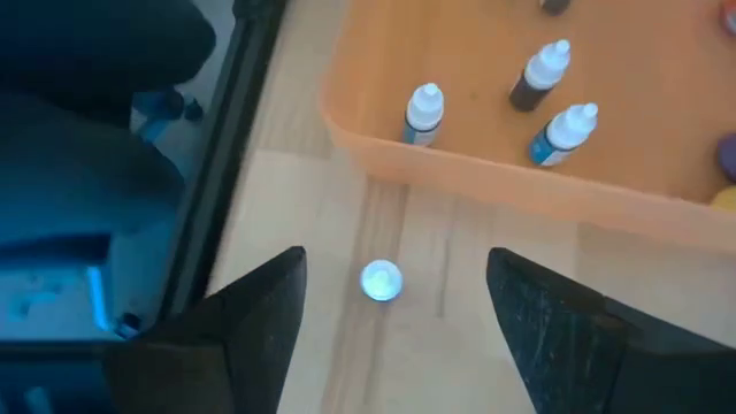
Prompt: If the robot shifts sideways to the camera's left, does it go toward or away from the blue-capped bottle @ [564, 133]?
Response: away from

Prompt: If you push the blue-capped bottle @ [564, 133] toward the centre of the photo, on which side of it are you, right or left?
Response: right

